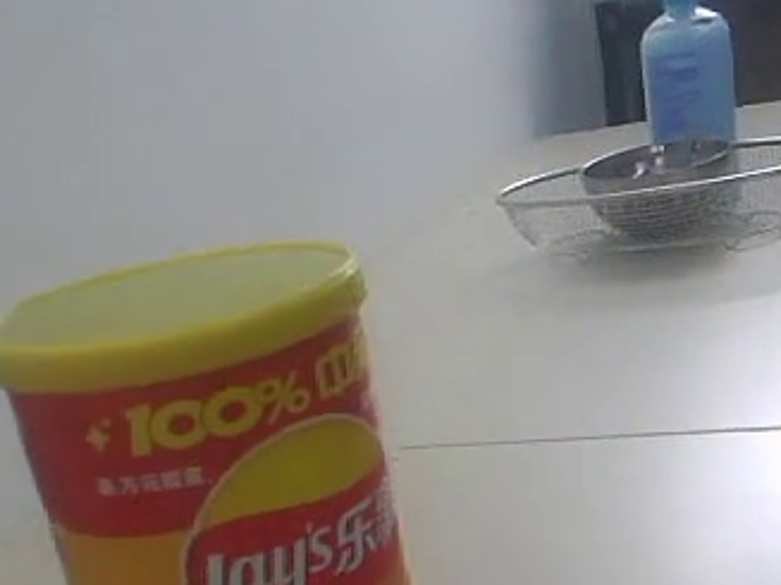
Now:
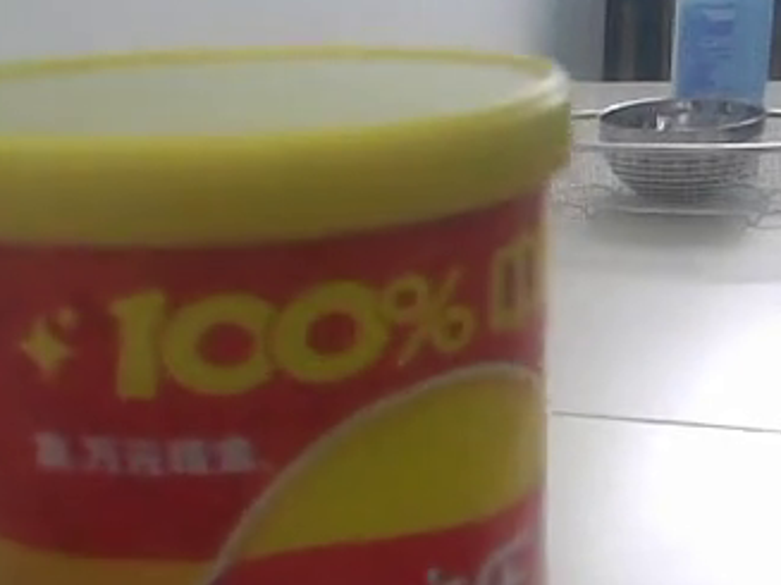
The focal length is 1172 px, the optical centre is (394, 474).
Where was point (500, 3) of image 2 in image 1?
[496, 72]
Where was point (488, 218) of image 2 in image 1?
[310, 343]
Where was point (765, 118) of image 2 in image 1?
[733, 150]
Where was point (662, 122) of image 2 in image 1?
[641, 168]
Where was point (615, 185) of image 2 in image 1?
[607, 229]
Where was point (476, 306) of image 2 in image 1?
[309, 388]
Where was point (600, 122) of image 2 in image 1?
[583, 177]
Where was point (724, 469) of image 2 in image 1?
[688, 466]
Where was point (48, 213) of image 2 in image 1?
[91, 375]
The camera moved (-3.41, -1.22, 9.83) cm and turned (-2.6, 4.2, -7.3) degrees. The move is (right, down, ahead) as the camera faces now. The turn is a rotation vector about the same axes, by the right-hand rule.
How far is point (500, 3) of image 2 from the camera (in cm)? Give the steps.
Match in image 1: (496, 72)
Lens distortion: small
Without the rotation = (496, 72) rotated by (2.6, -4.2, 7.3) degrees = (465, 25)
Parallax in x = 465 − 500 = -35 px
Pixels from centre = 465 − 394 = 71 px
Depth = (focal length × move right − pixels from centre × move ahead) ÷ parallax = (1172 × (-3.41) − 71 × 9.83) ÷ (-35) = (-3996.52 − 697.93) ÷ (-35) = -4694.45 ÷ (-35) = 134.1 cm
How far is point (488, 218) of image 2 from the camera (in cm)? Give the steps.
Match in image 1: (310, 343)
Lens distortion: small
Without the rotation = (310, 343) rotated by (2.6, -4.2, 7.3) degrees = (243, 272)
Parallax in x = 243 − 488 = -245 px
Pixels from centre = 243 − 394 = -151 px
Depth = (focal length × move right − pixels from centre × move ahead) ÷ parallax = (1172 × (-3.41) − (-151) × 9.83) ÷ (-245) = (-3996.52 − (-1484.33)) ÷ (-245) = -2512.19 ÷ (-245) = 10.3 cm
